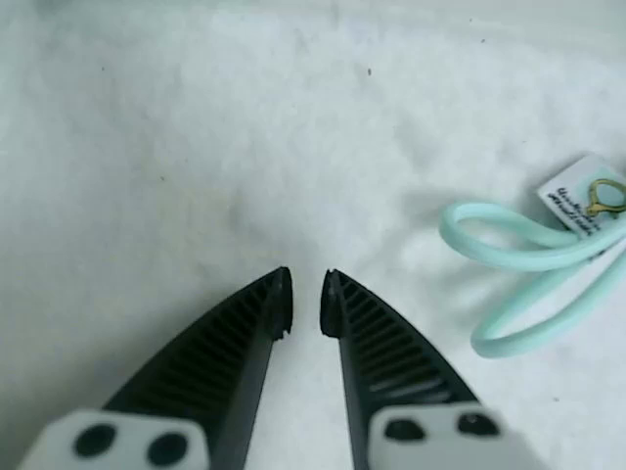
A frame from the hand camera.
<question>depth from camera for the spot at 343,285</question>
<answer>Around 13.4 centimetres</answer>
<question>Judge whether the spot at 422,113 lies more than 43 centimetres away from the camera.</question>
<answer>No</answer>
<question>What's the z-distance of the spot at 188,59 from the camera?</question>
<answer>Around 16.5 centimetres</answer>
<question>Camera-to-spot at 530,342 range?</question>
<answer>Around 15.5 centimetres</answer>
